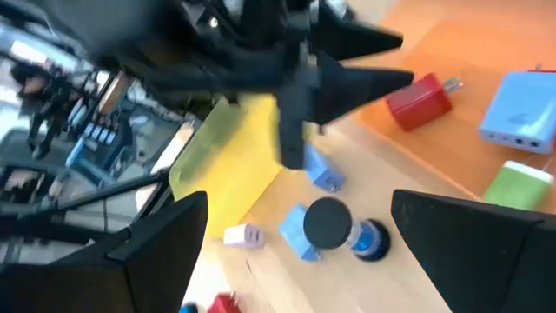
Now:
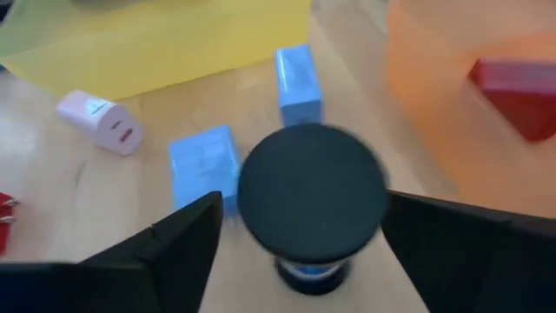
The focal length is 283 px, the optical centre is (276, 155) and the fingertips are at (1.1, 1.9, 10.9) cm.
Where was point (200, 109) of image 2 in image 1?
[280, 200]
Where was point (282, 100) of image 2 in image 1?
[311, 180]
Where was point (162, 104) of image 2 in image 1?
[262, 209]
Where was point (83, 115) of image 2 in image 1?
[236, 239]
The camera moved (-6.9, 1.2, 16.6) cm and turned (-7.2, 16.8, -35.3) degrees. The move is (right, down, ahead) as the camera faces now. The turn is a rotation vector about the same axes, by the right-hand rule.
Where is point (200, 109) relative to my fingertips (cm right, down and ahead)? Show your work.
Same point in image 1: (280, 200)
Lens distortion: small
Corrected for the turn = (280, 200) rotated by (7.2, -16.8, 35.3) degrees = (183, 136)
Shift in y = 136 - 109 = 27 px
Pixels from centre = 136 - 155 = -19 px
Depth = (focal length × move down - pixels from centre × move ahead) / shift = (283 × 1.2 - (-19) × 16.6) / 27 = (339.6 - (-315.4)) / 27 = 655 / 27 = 24.3 cm
Right of the camera = (x - centre x) × depth / focal length = (200 - 276) × 24.3 / 283 = -6.5 cm
Down from the camera = (y - centre y) × depth / focal length = (109 - 155) × 24.3 / 283 = -3.9 cm
From the fingertips = (right, down, depth) - fingertips = (-6.5, -3.9, 24.3) - (1.1, 1.9, 10.9) = (-7.6, -5.8, 13.4) cm
If I closed now, would that point be between the fingertips? no
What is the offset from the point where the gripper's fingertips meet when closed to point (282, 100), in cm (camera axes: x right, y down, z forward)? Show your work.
Same point in image 1: (311, 180)
Lens distortion: small
Corrected for the turn = (311, 180) rotated by (7.2, -16.8, 35.3) degrees = (222, 137)
Shift in x = 222 - 282 = -60 px
Pixels from centre = 222 - 276 = -54 px
Depth = (focal length × move right - pixels from centre × move ahead) / shift = (283 × (-6.9) - (-54) × 16.6) / (-60) = (-1952.7 - (-896.4)) / (-60) = -1056.3 / (-60) = 17.6 cm
Right of the camera = (x - centre x) × depth / focal length = (282 - 276) × 17.6 / 283 = 0.4 cm
Down from the camera = (y - centre y) × depth / focal length = (100 - 155) × 17.6 / 283 = -3.4 cm
From the fingertips = (right, down, depth) - fingertips = (0.4, -3.4, 17.6) - (1.1, 1.9, 10.9) = (-0.7, -5.3, 6.7) cm
If I closed now, would that point be between the fingertips? no
